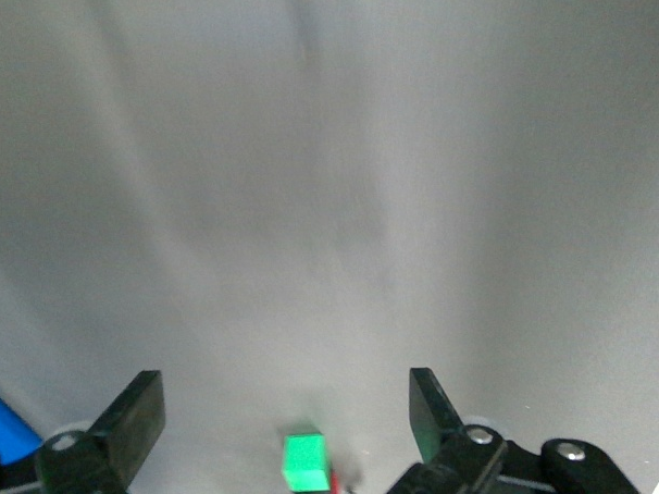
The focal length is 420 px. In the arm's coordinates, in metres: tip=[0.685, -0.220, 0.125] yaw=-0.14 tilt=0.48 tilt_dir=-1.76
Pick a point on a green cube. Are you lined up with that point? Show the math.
Green cube: at (305, 461)
Spot straight below the gripper: (302, 227)
Offset right in the picture ≈ -0.003 m
Offset up in the picture ≈ -0.235 m
Picture right, in the arm's axes = (cos(yaw), sin(yaw)) = (cos(-0.14), sin(-0.14)) = (0.990, -0.140)
Picture up, in the arm's axes = (-sin(yaw), cos(yaw)) = (0.140, 0.990)
Move = offset right × picture right + offset up × picture up = -0.003 × (0.990, -0.140) + (-0.235) × (0.140, 0.990) = (-0.036, -0.232) m
Goal = tip + move = (0.685, -0.220) + (-0.036, -0.232) = (0.649, -0.452) m
Distance to move = √((-0.036)² + (-0.232)²) = 0.235 m
Lined up (within 0.02 m)? 0.235 ≥ 0.02, so no
